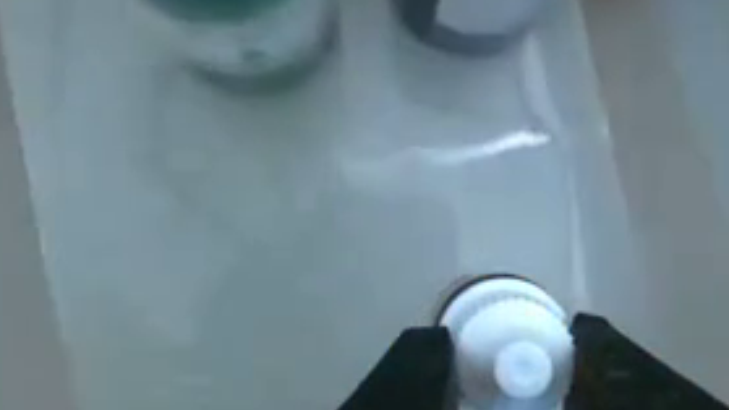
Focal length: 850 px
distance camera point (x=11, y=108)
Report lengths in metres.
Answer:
0.180 m
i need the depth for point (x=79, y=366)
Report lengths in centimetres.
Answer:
17.9 cm
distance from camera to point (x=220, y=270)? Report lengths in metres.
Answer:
0.181 m
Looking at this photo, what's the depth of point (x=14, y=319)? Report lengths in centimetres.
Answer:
16.1 cm
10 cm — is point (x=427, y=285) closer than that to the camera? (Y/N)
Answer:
N
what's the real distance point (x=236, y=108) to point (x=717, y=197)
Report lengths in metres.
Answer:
0.099 m
